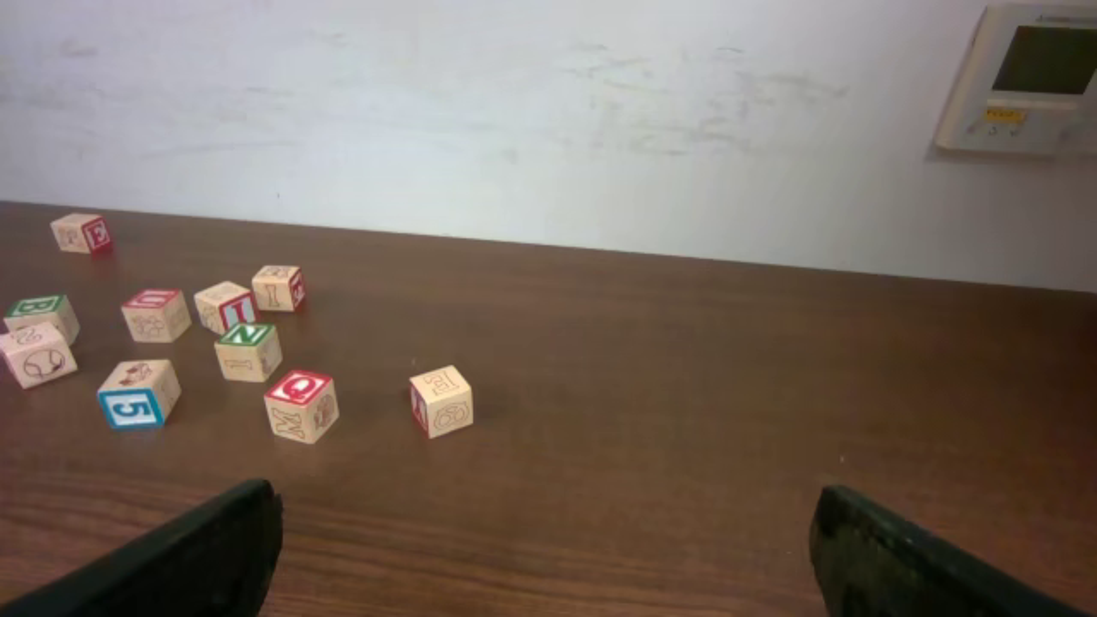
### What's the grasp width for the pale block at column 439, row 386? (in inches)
1.4

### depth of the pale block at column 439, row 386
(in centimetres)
35.1

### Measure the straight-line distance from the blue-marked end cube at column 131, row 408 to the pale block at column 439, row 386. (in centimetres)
18.8

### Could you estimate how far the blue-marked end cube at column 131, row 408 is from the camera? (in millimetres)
338

